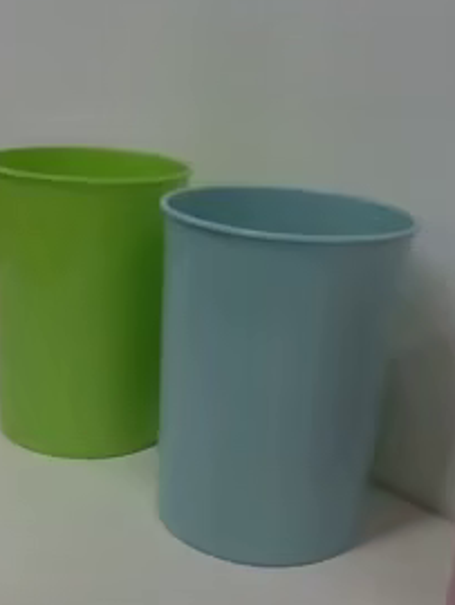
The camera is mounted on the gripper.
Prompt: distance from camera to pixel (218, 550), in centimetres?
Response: It's 57.5 cm away.

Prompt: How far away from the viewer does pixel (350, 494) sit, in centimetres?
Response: I'd say 58.2 cm.

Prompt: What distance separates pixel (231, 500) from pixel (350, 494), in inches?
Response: Just about 3.2 in.

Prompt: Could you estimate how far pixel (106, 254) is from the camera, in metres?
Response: I'd say 0.650 m.

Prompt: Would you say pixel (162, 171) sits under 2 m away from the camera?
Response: Yes

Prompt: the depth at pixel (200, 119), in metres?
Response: The depth is 0.773 m.

